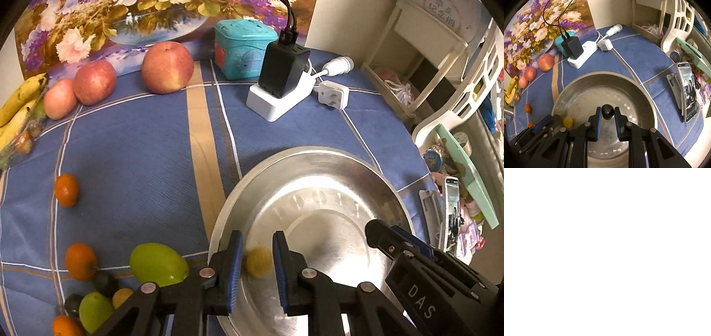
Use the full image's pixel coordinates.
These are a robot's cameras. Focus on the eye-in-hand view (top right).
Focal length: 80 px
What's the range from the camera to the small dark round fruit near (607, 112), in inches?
About 4.6in from the camera.
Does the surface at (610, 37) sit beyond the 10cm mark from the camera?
yes
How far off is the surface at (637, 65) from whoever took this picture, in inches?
The depth is 8.6in.
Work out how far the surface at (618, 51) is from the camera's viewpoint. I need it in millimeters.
The depth is 251mm.
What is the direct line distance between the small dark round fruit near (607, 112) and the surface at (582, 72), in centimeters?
Around 16.4cm.
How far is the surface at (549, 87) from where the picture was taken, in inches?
It's roughly 8.6in from the lens.
